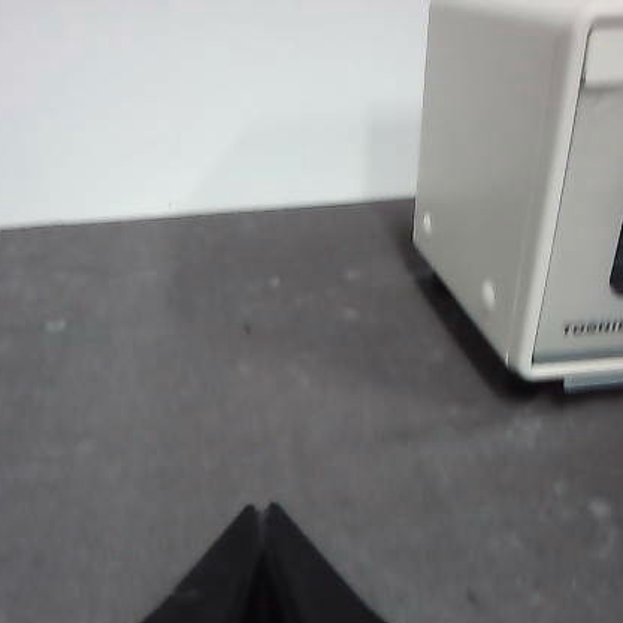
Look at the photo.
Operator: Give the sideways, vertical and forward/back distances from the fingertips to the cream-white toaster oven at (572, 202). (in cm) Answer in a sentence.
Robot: It's 14.3 cm right, 2.8 cm up and 21.8 cm forward.
